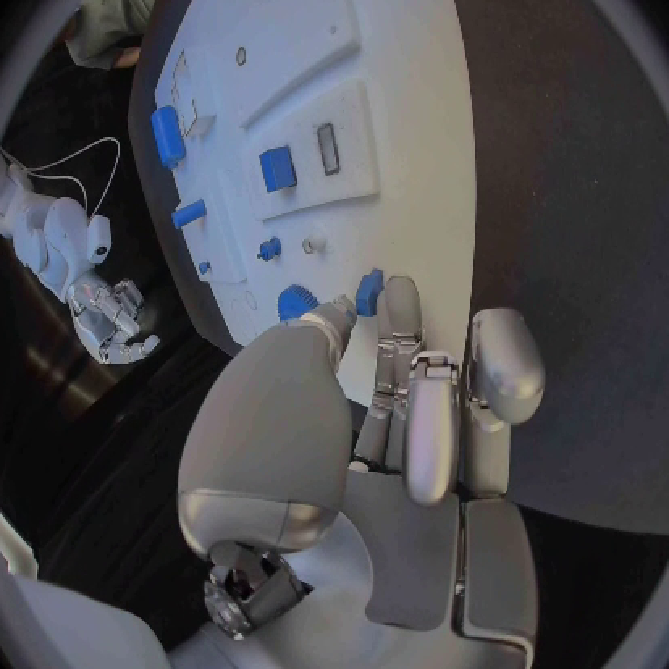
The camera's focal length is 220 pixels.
Let me know the depth of the small blue peg @ (369, 293). Measure in cm.
Answer:
12.9 cm
Let me know the depth of point (475, 173). Measure in cm.
Answer:
8.3 cm
Let me know the depth of point (522, 262). Measure in cm.
Answer:
8.9 cm
Let me know the depth of point (202, 138). Measure in cm.
Answer:
18.1 cm
Let me know the depth of point (173, 176). Measure in cm.
Answer:
28.3 cm
